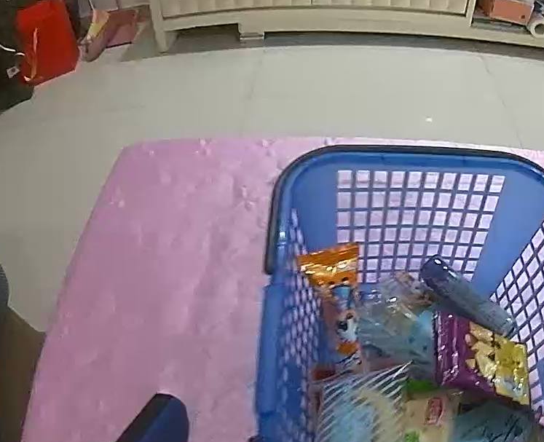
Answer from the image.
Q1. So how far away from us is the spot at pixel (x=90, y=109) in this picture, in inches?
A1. 52.6 in

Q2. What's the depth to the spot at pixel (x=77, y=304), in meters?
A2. 0.365 m

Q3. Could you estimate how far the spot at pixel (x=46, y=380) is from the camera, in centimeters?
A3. 32.1 cm

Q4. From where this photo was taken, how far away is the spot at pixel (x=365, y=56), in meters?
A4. 1.344 m

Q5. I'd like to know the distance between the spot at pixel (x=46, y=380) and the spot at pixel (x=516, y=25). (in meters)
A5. 1.636 m

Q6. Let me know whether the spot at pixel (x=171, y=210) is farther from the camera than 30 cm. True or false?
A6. true

